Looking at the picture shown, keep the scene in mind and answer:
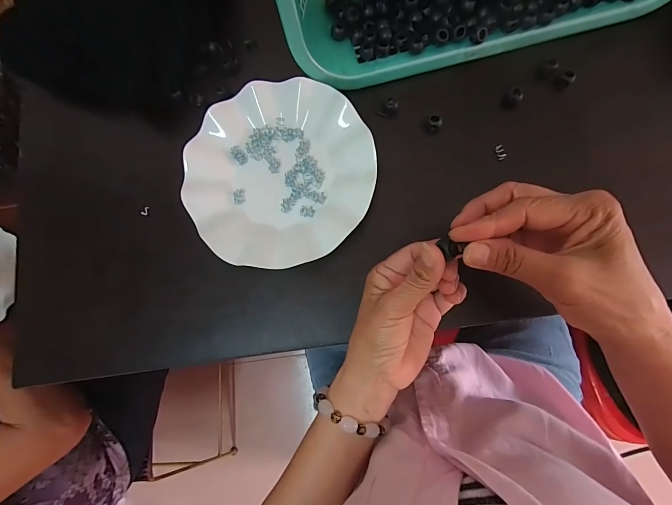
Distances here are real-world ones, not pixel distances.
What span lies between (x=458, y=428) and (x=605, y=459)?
0.484ft

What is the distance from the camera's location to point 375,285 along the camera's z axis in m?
0.266

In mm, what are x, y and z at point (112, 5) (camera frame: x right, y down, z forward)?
(-223, -245, 327)

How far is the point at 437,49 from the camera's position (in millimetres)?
325

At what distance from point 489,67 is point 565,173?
0.129 metres

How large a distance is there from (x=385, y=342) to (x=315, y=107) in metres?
0.237

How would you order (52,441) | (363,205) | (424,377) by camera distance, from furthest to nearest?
(52,441) > (424,377) > (363,205)

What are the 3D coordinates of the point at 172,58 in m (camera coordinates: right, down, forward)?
(-0.173, -0.206, 0.349)

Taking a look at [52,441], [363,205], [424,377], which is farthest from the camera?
[52,441]

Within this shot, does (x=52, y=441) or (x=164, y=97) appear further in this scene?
(x=52, y=441)

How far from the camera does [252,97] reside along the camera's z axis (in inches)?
13.26

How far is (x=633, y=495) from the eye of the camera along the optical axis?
27.8 cm

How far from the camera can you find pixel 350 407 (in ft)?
0.833

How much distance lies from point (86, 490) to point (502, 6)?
2.900 feet

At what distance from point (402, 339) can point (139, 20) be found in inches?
15.79

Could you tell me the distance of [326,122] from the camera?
33.1cm

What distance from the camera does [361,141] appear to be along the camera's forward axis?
1.041ft

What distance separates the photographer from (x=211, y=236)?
0.314m

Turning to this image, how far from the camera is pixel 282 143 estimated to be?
33.8 cm

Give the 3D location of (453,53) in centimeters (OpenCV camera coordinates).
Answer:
(11.6, -19.6, 32.5)

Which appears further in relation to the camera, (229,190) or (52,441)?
(52,441)

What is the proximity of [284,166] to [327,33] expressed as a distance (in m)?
0.145
